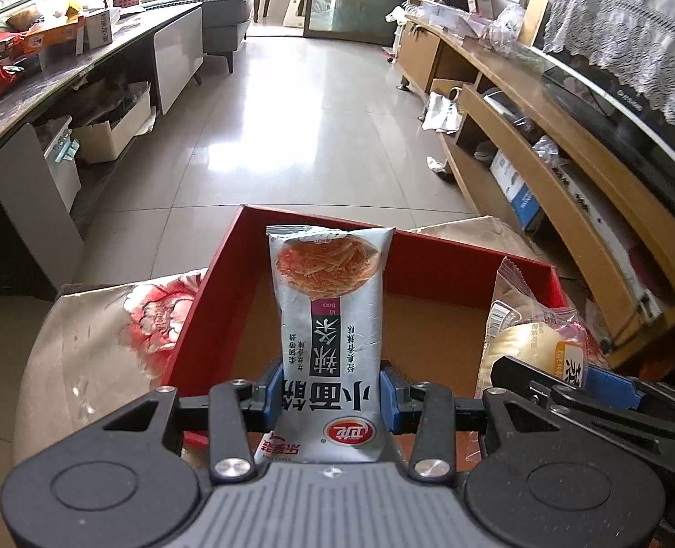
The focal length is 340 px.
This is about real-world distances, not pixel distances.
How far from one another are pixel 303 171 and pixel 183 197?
31.2 cm

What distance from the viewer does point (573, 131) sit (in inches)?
16.89

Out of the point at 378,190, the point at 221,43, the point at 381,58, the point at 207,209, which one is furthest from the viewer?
the point at 381,58

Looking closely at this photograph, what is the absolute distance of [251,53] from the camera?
61.20 inches

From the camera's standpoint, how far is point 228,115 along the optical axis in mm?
1025

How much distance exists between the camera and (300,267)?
0.140 meters

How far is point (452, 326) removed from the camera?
279 millimetres

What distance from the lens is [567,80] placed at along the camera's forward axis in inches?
27.44

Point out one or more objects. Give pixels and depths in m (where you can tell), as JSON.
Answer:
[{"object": "silver noodle snack packet", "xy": [330, 318], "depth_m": 0.136}, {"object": "cake", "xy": [533, 341]}, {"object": "open red box", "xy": [447, 263], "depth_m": 0.266}, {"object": "cluttered dark counter", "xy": [32, 86]}, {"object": "beige floral tablecloth", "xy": [100, 336], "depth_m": 0.227}]

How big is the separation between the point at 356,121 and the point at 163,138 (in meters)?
0.641

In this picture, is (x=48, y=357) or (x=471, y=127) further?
(x=471, y=127)

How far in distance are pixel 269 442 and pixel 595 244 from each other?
1.500ft

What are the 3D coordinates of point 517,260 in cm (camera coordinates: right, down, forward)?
(14.9, -1.2, 25.3)

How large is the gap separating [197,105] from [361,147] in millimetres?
632

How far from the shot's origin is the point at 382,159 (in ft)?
3.095

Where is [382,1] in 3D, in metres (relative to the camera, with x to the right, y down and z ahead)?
(0.327, -1.965, 1.839)

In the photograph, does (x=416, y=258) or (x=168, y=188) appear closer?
(x=416, y=258)

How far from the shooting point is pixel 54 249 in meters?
0.370
